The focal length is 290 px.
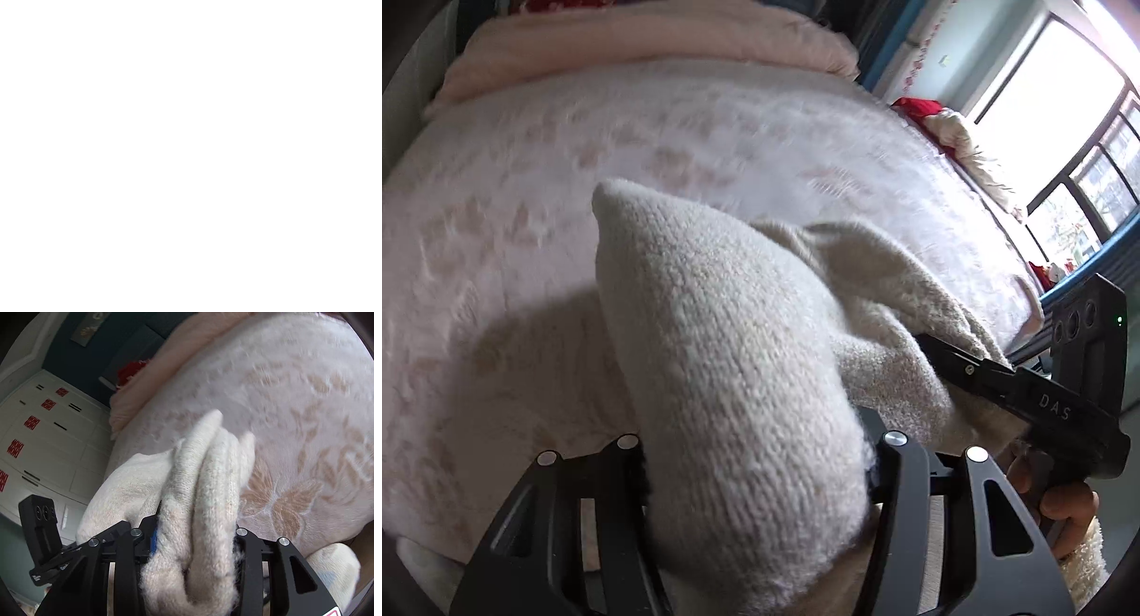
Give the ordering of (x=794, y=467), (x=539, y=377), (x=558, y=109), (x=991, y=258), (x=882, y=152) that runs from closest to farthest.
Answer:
(x=794, y=467)
(x=539, y=377)
(x=558, y=109)
(x=991, y=258)
(x=882, y=152)

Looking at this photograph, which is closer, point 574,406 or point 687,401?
point 687,401

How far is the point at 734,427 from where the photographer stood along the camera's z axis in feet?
0.21

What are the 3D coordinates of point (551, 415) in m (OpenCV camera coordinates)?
(-0.164, 0.084, 0.175)

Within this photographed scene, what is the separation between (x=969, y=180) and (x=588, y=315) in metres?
1.88

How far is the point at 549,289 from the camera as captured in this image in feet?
0.73

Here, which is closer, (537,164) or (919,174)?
(537,164)

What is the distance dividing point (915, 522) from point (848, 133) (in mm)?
782

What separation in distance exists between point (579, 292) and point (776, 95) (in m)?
0.72

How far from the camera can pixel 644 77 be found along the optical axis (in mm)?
518

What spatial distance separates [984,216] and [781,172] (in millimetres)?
731

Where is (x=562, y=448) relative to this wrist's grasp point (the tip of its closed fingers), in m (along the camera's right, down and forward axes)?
(-0.151, 0.072, 0.036)

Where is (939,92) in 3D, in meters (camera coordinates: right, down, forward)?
(1.381, -1.657, 1.452)

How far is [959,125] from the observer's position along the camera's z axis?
117.5 centimetres

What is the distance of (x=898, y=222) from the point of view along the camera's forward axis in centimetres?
45.1

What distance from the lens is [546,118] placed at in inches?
13.72

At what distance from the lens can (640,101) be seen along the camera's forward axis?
43.9cm

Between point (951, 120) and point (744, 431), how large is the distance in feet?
6.59

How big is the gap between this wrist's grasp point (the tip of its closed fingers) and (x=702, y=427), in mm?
67

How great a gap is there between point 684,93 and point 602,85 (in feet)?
0.70

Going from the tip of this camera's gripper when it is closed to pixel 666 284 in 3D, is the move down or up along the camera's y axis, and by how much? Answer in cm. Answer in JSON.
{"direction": "up", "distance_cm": 4.2}

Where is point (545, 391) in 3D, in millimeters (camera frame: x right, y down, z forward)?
(-174, 67, 182)

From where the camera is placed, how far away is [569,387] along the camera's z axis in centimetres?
19.2

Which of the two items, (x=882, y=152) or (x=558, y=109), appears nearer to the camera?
(x=558, y=109)

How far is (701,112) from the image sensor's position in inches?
18.12

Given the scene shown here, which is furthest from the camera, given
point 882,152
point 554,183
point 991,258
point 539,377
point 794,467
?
point 882,152

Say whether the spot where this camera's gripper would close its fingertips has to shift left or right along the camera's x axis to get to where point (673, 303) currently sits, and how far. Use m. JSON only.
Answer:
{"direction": "left", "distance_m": 0.025}
